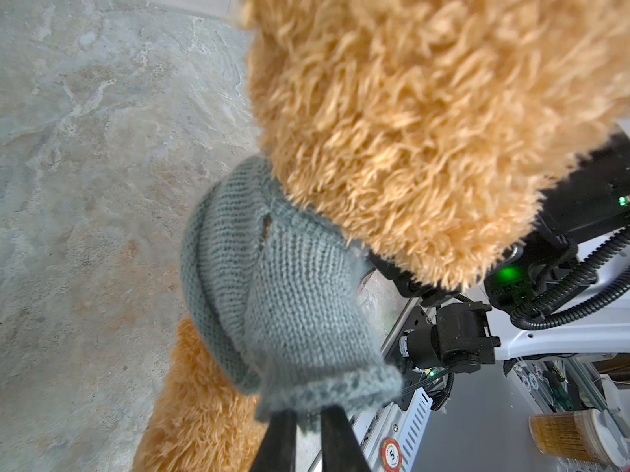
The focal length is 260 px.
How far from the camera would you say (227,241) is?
97mm

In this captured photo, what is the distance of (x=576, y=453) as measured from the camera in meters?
0.55

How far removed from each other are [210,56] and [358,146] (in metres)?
0.60

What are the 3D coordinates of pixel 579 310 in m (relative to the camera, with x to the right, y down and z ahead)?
(0.234, 0.062, 0.236)

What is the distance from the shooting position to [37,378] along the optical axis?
0.693ft

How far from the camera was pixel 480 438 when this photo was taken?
50.1 cm

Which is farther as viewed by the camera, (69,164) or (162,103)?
(162,103)

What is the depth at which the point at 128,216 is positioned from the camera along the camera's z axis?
313mm

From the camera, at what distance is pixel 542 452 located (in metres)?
0.60

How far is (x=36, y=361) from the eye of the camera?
21.6 cm

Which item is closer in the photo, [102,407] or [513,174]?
[513,174]

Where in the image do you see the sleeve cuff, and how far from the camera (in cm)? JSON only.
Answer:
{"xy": [332, 388], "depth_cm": 7.5}

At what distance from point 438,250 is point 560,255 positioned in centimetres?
19.5

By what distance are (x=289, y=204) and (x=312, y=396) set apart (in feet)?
0.18

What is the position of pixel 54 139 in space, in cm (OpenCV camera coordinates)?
(-30.2, -10.5, 30.4)

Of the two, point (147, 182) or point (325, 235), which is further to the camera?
point (147, 182)

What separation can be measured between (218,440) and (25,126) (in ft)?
1.26

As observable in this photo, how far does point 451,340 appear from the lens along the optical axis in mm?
383
